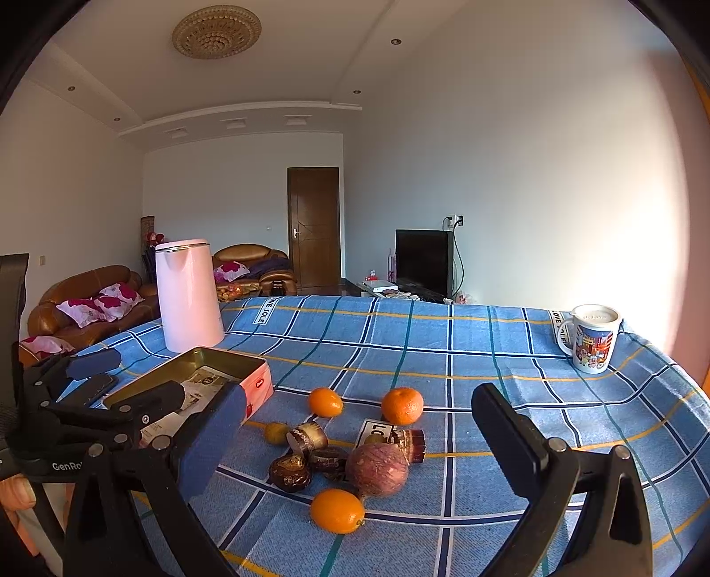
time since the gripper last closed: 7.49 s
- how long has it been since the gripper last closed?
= it's been 7.49 s since the gripper last closed.
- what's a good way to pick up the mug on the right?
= grip it gently by the handle or around its sides and keep it upright in case there's something in it.
- Which would the camera see as farther away: the surface at [475, 517] or the surface at [288, 273]?
= surface at [288, 273]
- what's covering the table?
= it's covered with a blue checked cloth with white, yellow and dark lines.
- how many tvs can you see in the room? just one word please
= one
- camera to the surface at [359, 106] longer than camera to the purple passion fruit at [377, 468]?
= Yes
